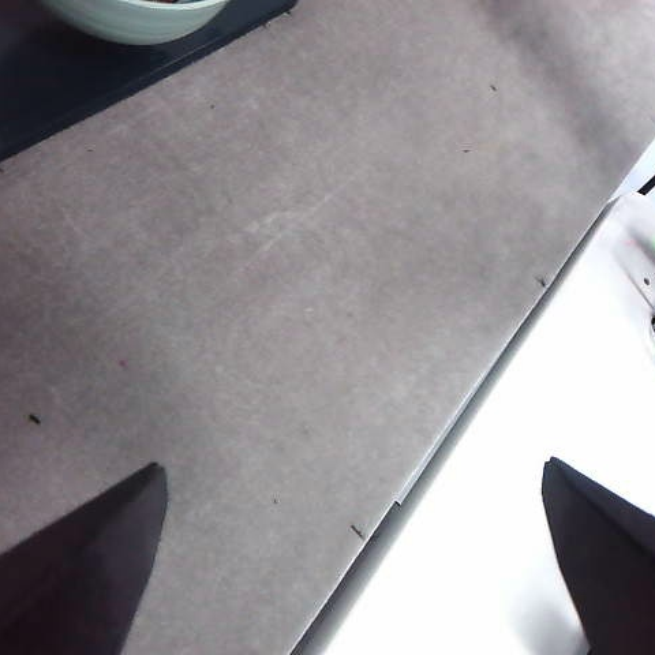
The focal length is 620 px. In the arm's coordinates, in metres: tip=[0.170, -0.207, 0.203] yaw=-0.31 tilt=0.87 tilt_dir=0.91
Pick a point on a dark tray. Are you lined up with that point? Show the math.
Dark tray: at (6, 75)
Where the gripper would land if lowered straight down: (202, 560)
Gap right in the picture ≈ -0.124 m
Gap up in the picture ≈ 0.221 m
Picture right, in the arm's axes = (cos(yaw), sin(yaw)) = (cos(-0.31), sin(-0.31)) = (0.952, -0.305)
Picture up, in the arm's axes = (-sin(yaw), cos(yaw)) = (0.305, 0.952)
Move = gap right · picture right + gap up · picture up = -0.124 · (0.952, -0.305) + 0.221 · (0.305, 0.952) = (-0.051, 0.248) m
New position = tip + move = (0.170, -0.207) + (-0.051, 0.248) = (0.119, 0.041) m
Distance to move = √((-0.051)² + 0.248²) = 0.253 m
Lined up (within 0.02 m)? 0.253 ≥ 0.02, so no
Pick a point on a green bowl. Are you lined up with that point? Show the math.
Green bowl: at (120, 21)
Where the gripper would land if lowered straight down: (202, 560)
Gap right in the picture ≈ -0.073 m
Gap up in the picture ≈ 0.225 m
Picture right, in the arm's axes = (cos(yaw), sin(yaw)) = (cos(-0.31), sin(-0.31)) = (0.952, -0.305)
Picture up, in the arm's axes = (-sin(yaw), cos(yaw)) = (0.305, 0.952)
Move = gap right · picture right + gap up · picture up = -0.073 · (0.952, -0.305) + 0.225 · (0.305, 0.952) = (-0.001, 0.236) m
New position = tip + move = (0.170, -0.207) + (-0.001, 0.236) = (0.169, 0.029) m
Distance to move = √((-0.001)² + 0.236²) = 0.236 m
Lined up (within 0.02 m)? 0.236 ≥ 0.02, so no
